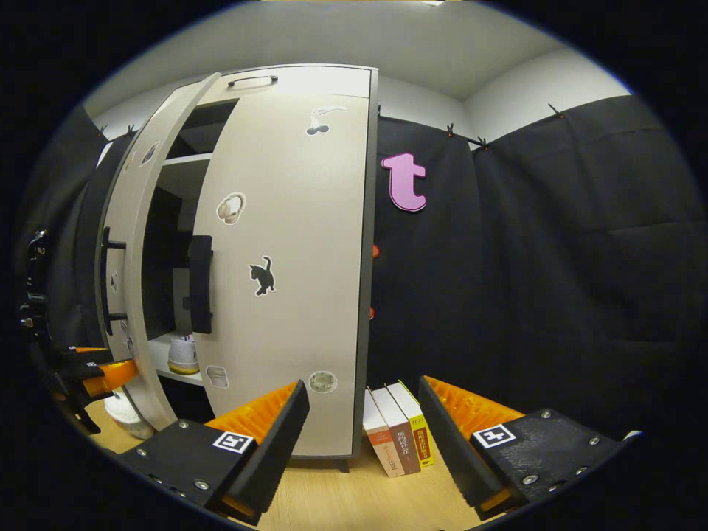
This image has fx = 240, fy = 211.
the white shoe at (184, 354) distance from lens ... 31.0 cm
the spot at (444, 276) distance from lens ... 86.5 cm
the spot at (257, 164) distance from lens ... 30.4 cm
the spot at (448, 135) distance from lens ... 101.1 cm
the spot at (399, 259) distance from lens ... 83.1 cm
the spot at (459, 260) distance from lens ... 88.8 cm
